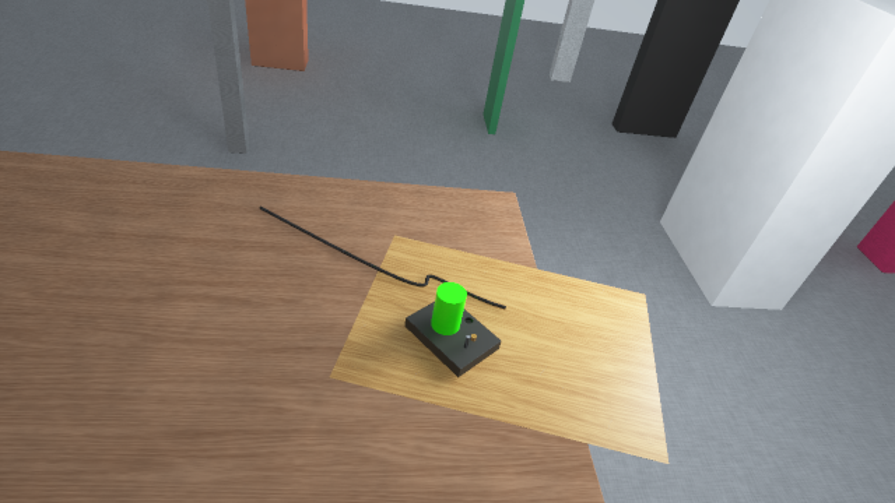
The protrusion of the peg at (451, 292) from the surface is 0.066 meters.
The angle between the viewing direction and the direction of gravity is 51 degrees.
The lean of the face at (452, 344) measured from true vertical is 90 degrees.
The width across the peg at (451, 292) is 0.042 meters.
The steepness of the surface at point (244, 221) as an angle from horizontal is 0 degrees.
